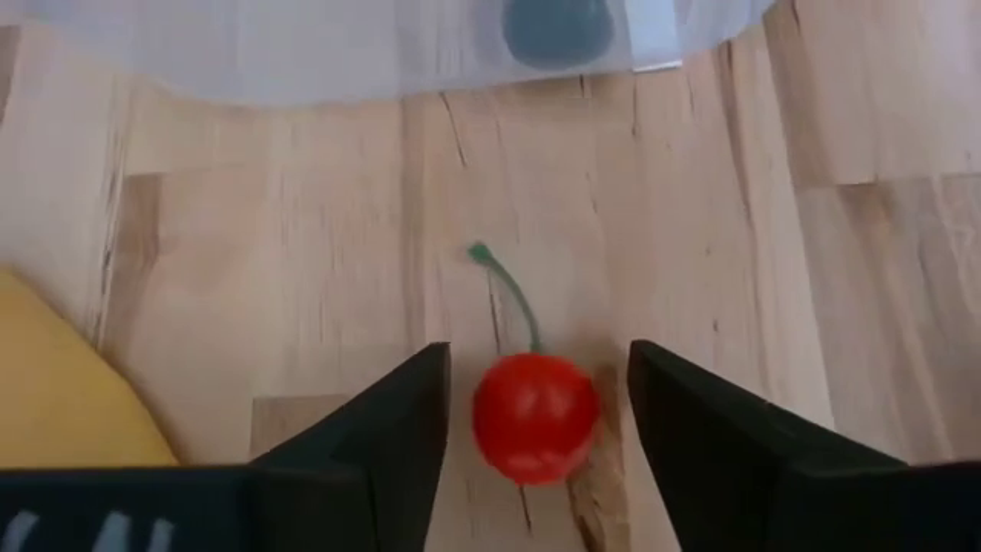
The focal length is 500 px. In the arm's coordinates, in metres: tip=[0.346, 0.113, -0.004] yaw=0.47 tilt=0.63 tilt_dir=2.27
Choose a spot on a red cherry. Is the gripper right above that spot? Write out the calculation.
Red cherry: pixel (537, 397)
Spot straight below the gripper: (547, 363)
Gap right in the picture ≈ -0.001 m
Gap up in the picture ≈ -0.007 m
Picture right, in the arm's axes = (cos(yaw), sin(yaw)) = (cos(0.47), sin(0.47)) = (0.892, 0.453)
Picture up, in the arm's axes = (-sin(yaw), cos(yaw)) = (-0.453, 0.892)
Move = gap right × picture right + gap up × picture up = -0.001 × (0.892, 0.453) + (-0.007) × (-0.453, 0.892) = (0.002, -0.007) m
Target = tip + move = (0.346, 0.113) + (0.002, -0.007) = (0.348, 0.106) m
Distance to move = √(0.002² + (-0.007)²) = 0.007 m
Lined up (within 0.02 m)? 0.007 < 0.02, so yes
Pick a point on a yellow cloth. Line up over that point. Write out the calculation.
Yellow cloth: pixel (77, 422)
Spot straight below the gripper: (547, 363)
Gap right in the picture ≈ -0.114 m
Gap up in the picture ≈ -0.014 m
Picture right, in the arm's axes = (cos(yaw), sin(yaw)) = (cos(0.47), sin(0.47)) = (0.892, 0.453)
Picture up, in the arm's axes = (-sin(yaw), cos(yaw)) = (-0.453, 0.892)
Move = gap right × picture right + gap up × picture up = -0.114 × (0.892, 0.453) + (-0.014) × (-0.453, 0.892) = (-0.095, -0.064) m
Target = tip + move = (0.346, 0.113) + (-0.095, -0.064) = (0.251, 0.049) m
Distance to move = √((-0.095)² + (-0.064)²) = 0.115 m
Lined up before moving (within 0.02 m)? 0.115 ≥ 0.02, so no
